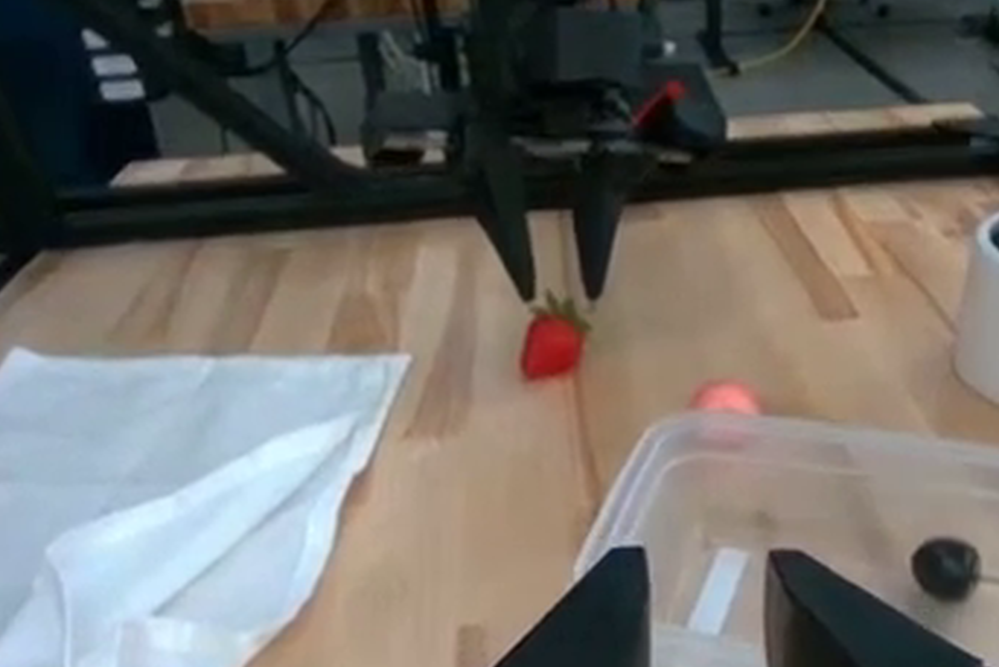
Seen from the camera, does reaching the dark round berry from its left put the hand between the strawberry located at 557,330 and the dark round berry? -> Yes
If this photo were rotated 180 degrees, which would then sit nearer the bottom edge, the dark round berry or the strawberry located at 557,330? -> The strawberry
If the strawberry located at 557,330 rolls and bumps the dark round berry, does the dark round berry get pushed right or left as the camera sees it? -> Right
